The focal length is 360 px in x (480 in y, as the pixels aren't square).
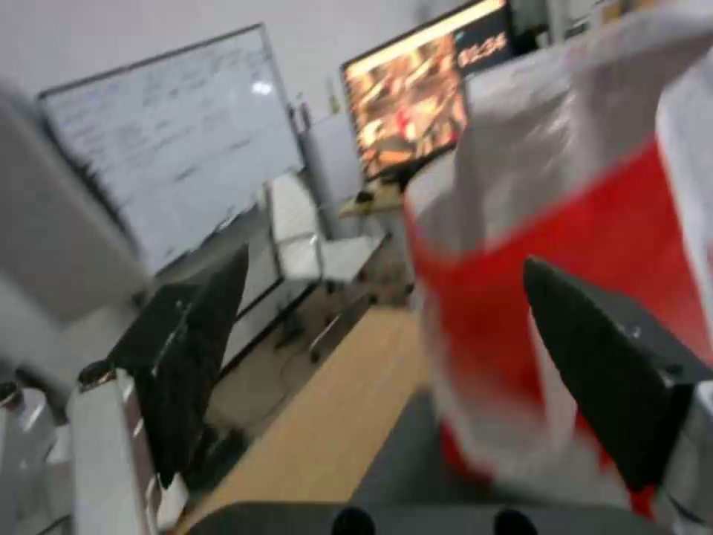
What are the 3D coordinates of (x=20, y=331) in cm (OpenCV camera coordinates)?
(-198.9, 28.1, 209.8)

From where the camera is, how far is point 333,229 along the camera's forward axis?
3.568 m

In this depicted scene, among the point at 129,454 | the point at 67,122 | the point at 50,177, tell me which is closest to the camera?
the point at 129,454

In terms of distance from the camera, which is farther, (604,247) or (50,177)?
(50,177)

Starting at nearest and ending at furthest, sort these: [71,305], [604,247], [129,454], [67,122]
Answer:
[129,454]
[604,247]
[71,305]
[67,122]

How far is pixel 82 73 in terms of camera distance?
7.366 ft

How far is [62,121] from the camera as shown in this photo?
2065 millimetres

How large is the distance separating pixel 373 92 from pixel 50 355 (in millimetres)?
2306

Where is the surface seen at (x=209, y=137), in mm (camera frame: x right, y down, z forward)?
(-1117, -739, 2712)

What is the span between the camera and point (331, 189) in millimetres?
3535

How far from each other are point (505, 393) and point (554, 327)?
191 millimetres

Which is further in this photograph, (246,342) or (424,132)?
(246,342)

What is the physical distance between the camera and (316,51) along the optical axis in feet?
11.398

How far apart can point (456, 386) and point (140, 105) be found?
2713 millimetres

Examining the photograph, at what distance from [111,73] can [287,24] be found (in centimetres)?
155.4

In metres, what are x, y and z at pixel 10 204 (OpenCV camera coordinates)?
(-1.147, -0.156, 1.175)

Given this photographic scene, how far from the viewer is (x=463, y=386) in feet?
0.973

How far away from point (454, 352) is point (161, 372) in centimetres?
25.0

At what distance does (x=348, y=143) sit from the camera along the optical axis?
356.5 cm

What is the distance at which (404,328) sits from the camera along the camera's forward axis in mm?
772

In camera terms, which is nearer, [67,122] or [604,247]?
[604,247]

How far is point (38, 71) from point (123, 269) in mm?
1470

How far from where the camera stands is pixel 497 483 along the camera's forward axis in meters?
0.424
